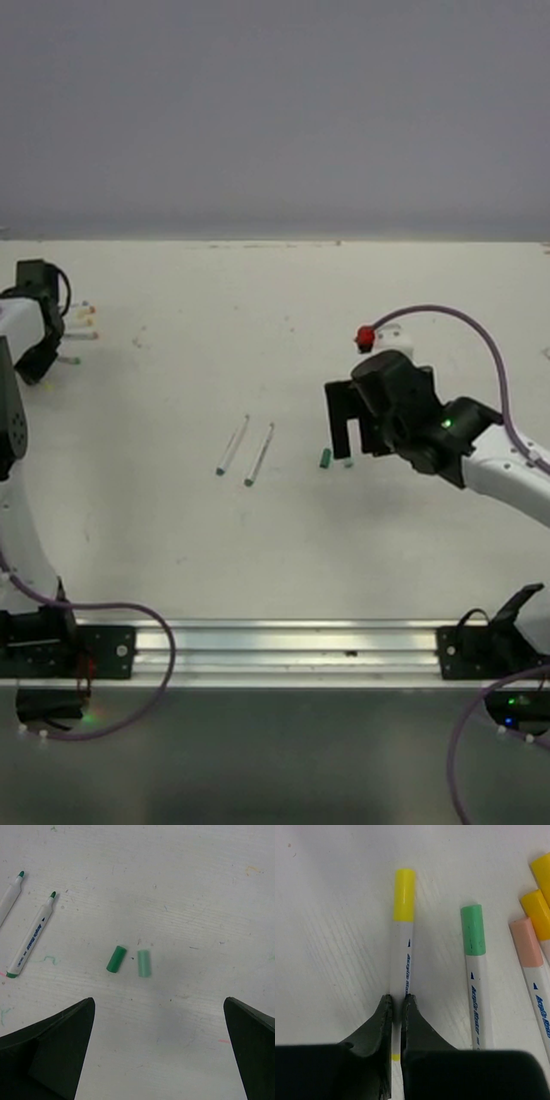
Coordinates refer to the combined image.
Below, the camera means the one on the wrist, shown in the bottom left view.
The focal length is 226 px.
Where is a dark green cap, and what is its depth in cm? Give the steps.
Position in the image: (116, 958)
Edge pixels: (110, 971), (122, 947)
Size in the image = sqrt((122 - 110)^2 + (971 - 947)^2) = 27 px
Actual size ≈ 3.1 cm
Depth = focal length * actual size / size in the image = 226 * 3.1 / 27 = 25.9 cm
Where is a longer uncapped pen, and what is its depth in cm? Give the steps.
Position in the image: (30, 934)
Edge pixels: (11, 977), (56, 892)
Size in the image = sqrt((56 - 11)^2 + (977 - 892)^2) = 96 px
Actual size ≈ 11.0 cm
Depth = focal length * actual size / size in the image = 226 * 11.0 / 96 = 25.9 cm
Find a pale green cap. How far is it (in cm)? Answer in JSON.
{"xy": [143, 962], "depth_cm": 25.7}
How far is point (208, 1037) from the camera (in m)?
0.269
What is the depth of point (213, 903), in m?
0.255
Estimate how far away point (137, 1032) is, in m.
0.270
